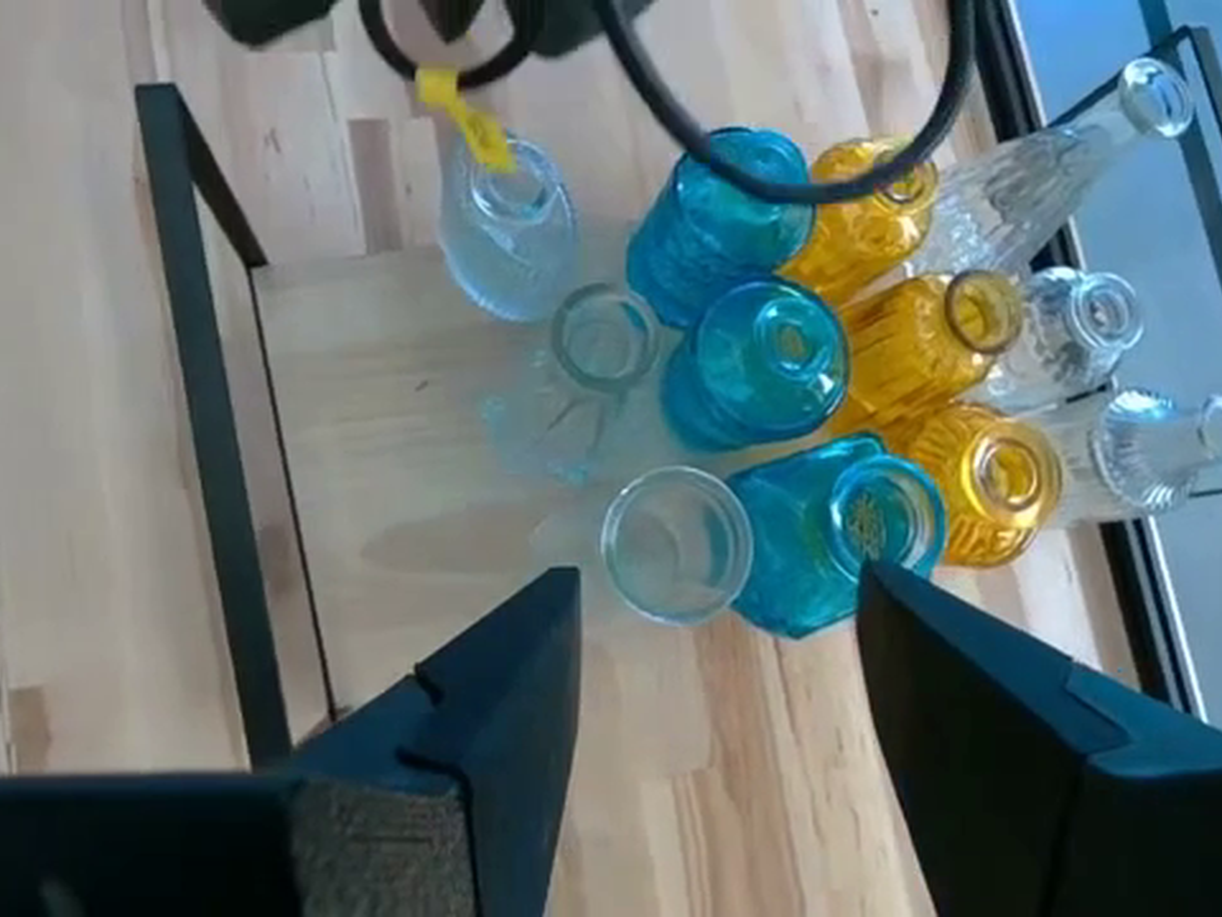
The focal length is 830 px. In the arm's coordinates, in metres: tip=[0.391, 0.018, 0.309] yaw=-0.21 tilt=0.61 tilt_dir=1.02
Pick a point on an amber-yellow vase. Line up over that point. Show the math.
Amber-yellow vase: pixel (989, 457)
Where the gripper would land: (521, 625)
Gap right in the image ≈ 0.173 m
Gap up in the image ≈ 0.066 m
Image right, in the arm's axes = (cos(yaw), sin(yaw)) = (cos(-0.21), sin(-0.21)) = (0.978, -0.208)
Image up, in the arm's axes = (-sin(yaw), cos(yaw)) = (0.208, 0.978)
Move = gap right × image right + gap up × image up = 0.173 × (0.978, -0.208) + 0.066 × (0.208, 0.978) = (0.183, 0.029) m
New position = tip + move = (0.391, 0.018) + (0.183, 0.029) = (0.574, 0.047) m
Distance to move = √(0.183² + 0.029²) = 0.185 m
Lined up to begin with (within 0.02 m)? 0.185 ≥ 0.02, so no
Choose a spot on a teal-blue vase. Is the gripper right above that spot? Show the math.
Teal-blue vase: pixel (841, 500)
Where the gripper would land: (521, 625)
Gap right in the image ≈ 0.092 m
Gap up in the image ≈ 0.040 m
Image right, in the arm's axes = (cos(yaw), sin(yaw)) = (cos(-0.21), sin(-0.21)) = (0.978, -0.208)
Image up, in the arm's axes = (-sin(yaw), cos(yaw)) = (0.208, 0.978)
Move = gap right × image right + gap up × image up = 0.092 × (0.978, -0.208) + 0.040 × (0.208, 0.978) = (0.098, 0.020) m
New position = tip + move = (0.391, 0.018) + (0.098, 0.020) = (0.489, 0.038) m
Distance to move = √(0.098² + 0.020²) = 0.100 m
Lined up (within 0.02 m)? 0.100 ≥ 0.02, so no
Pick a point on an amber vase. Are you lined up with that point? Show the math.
Amber vase: pixel (930, 329)
Where the gripper would land: (521, 625)
Gap right in the image ≈ 0.148 m
Gap up in the image ≈ 0.116 m
Image right, in the arm's axes = (cos(yaw), sin(yaw)) = (cos(-0.21), sin(-0.21)) = (0.978, -0.208)
Image up, in the arm's axes = (-sin(yaw), cos(yaw)) = (0.208, 0.978)
Move = gap right × image right + gap up × image up = 0.148 × (0.978, -0.208) + 0.116 × (0.208, 0.978) = (0.169, 0.083) m
New position = tip + move = (0.391, 0.018) + (0.169, 0.083) = (0.560, 0.101) m
Distance to move = √(0.169² + 0.083²) = 0.188 m
Lined up (within 0.02 m)? 0.188 ≥ 0.02, so no
